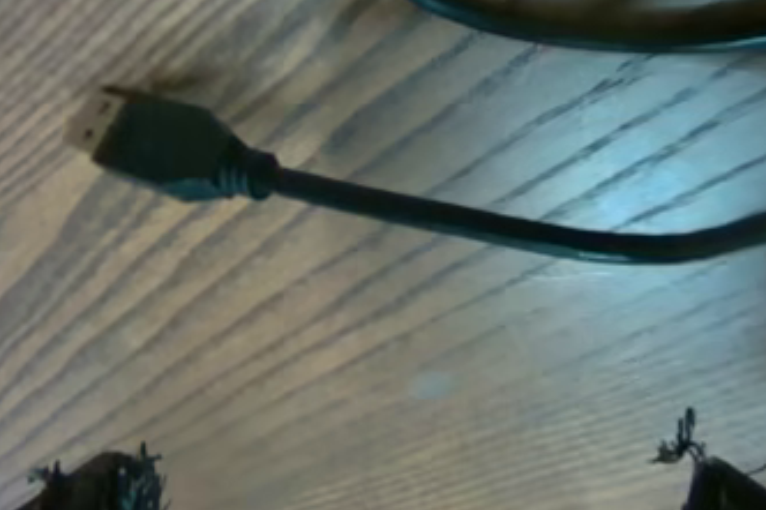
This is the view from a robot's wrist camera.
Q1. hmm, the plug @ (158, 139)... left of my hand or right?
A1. Left.

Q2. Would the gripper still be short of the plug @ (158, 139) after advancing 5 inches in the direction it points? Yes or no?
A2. No.

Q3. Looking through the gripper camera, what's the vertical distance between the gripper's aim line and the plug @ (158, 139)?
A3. Up 1.2 inches.

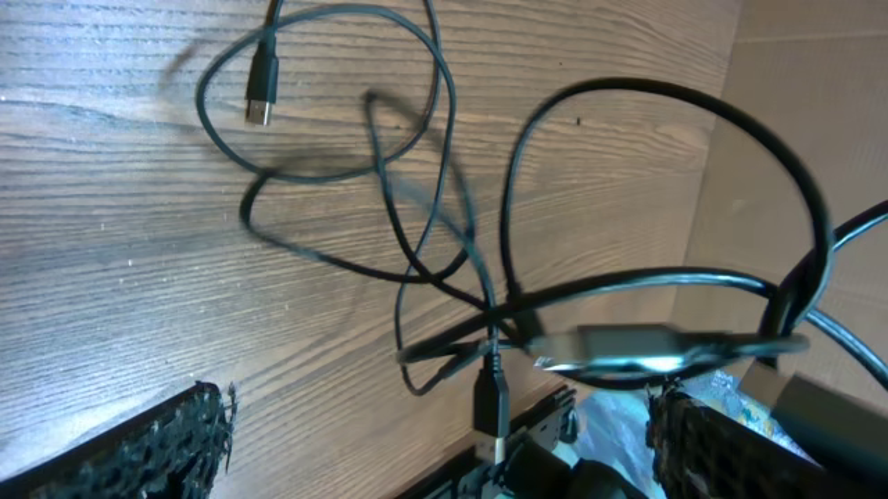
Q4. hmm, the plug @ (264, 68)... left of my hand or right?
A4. Left.

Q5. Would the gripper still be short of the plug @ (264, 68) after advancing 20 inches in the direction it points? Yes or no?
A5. No.

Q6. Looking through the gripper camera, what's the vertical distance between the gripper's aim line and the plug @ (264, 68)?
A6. Up 2.1 inches.

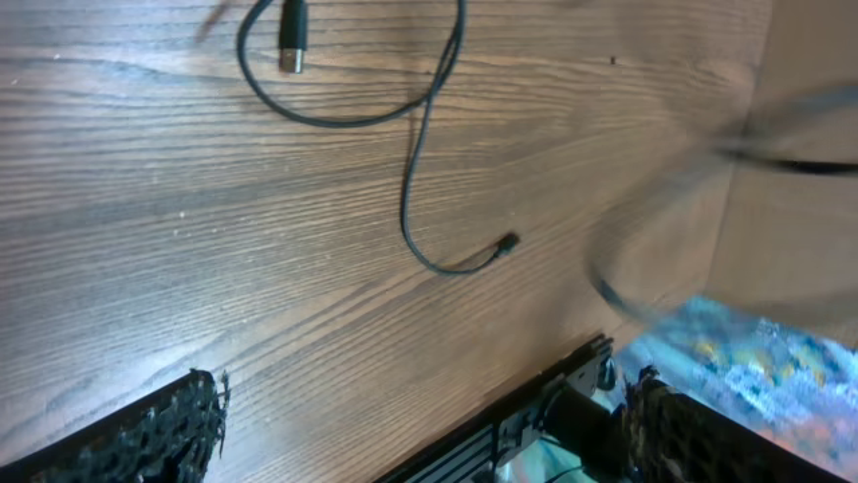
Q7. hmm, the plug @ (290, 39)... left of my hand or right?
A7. Left.

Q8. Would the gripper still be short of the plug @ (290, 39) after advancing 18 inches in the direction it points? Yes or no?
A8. No.

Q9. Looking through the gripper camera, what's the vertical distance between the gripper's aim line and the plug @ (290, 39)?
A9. Up 2.6 inches.

